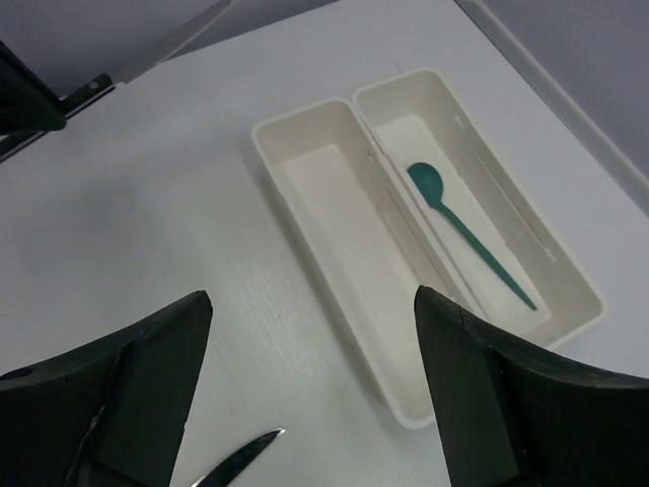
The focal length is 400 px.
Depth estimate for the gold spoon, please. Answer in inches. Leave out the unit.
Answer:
no gold spoon in this image
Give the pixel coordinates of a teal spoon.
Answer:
(466, 233)
